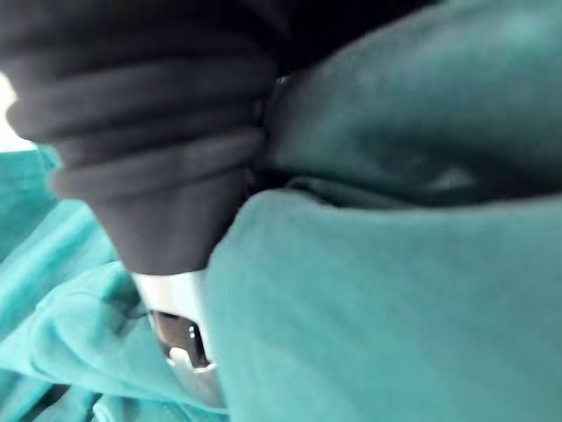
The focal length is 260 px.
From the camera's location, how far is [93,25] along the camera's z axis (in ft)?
0.106

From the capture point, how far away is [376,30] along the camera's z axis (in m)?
0.051

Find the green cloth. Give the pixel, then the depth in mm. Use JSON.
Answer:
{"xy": [396, 307], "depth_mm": 55}

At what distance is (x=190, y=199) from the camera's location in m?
0.060

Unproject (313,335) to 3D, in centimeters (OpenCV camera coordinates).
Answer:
(1.0, 2.8, 6.5)

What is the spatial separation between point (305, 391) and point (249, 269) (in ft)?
0.108

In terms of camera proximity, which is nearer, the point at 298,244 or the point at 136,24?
the point at 136,24

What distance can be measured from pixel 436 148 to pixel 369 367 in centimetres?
5.1

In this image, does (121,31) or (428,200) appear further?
(428,200)

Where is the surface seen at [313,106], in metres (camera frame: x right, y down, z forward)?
(0.010, -0.030, 0.070)

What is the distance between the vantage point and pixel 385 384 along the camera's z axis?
5.4 centimetres

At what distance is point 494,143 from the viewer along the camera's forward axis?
5.5cm

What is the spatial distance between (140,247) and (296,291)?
0.040 m

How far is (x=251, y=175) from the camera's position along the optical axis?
7.7 centimetres

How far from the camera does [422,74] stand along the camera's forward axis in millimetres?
58

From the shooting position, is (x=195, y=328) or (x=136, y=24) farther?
(x=195, y=328)

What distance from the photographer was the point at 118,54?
0.034m

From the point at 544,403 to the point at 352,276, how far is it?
0.113 ft
